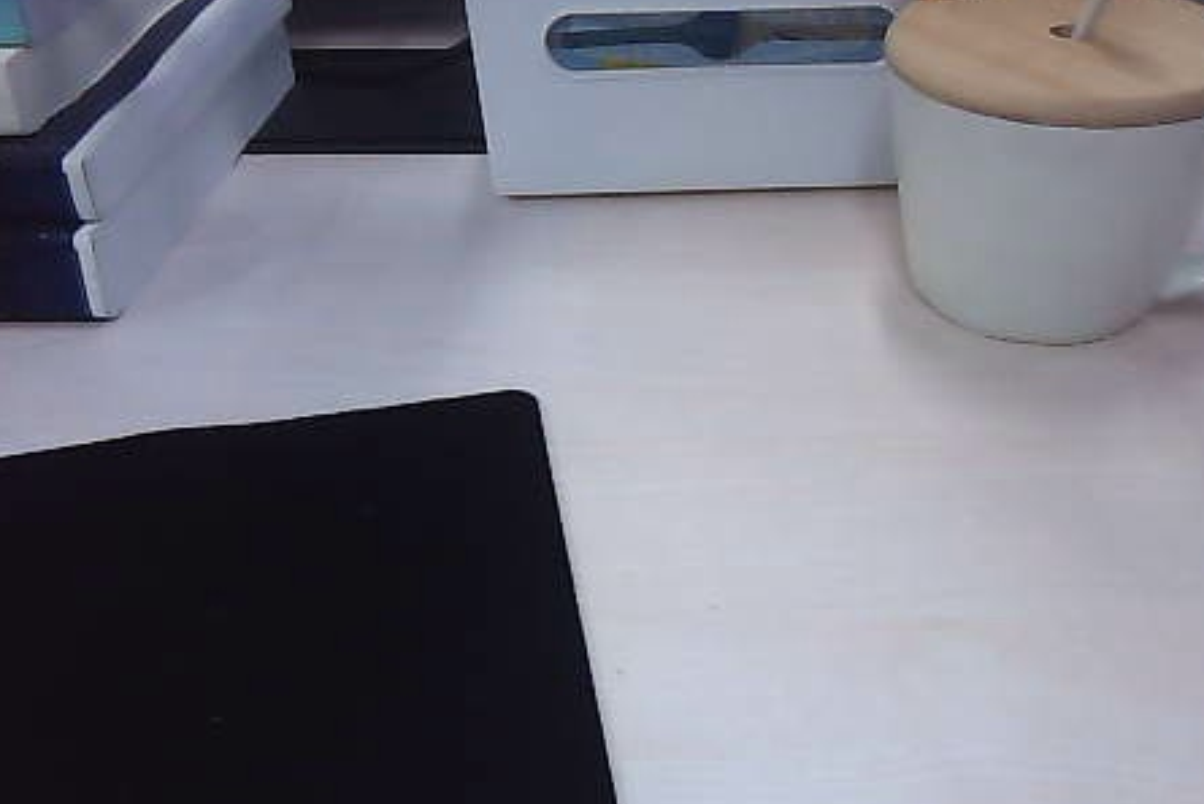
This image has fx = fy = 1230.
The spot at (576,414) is 0.0 cm above the table.
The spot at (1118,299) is 1.7 cm above the table.
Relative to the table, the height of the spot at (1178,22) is 8.5 cm.
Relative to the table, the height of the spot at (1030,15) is 8.5 cm.
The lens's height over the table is 20.5 cm.
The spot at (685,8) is 7.0 cm above the table.
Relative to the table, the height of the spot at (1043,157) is 6.4 cm.
